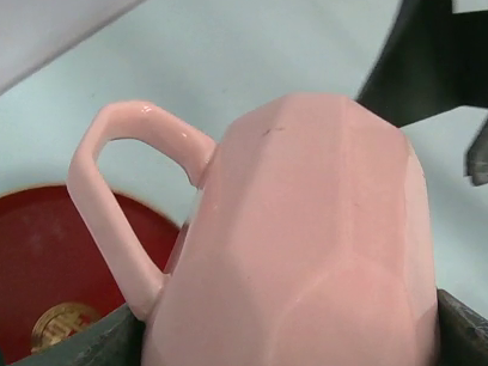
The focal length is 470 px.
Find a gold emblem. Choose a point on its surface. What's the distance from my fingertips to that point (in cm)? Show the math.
Where the fingertips would meet: at (298, 299), depth ≈ 14.9 cm
Gold emblem: at (65, 318), depth ≈ 45.6 cm
Ahead = object depth - fingertip depth = 45.6 - 14.9 = 30.7 cm
Right of the fingertips ≈ -23.3 cm
Down from the fingertips ≈ 5.6 cm
Distance = sqrt(ahead^2 + right^2 + down^2) = sqrt(30.7^2 + (-23.3)^2 + 5.6^2) = 38.9 cm
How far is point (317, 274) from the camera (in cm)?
10.5
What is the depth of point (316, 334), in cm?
9.7
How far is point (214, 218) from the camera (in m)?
0.12
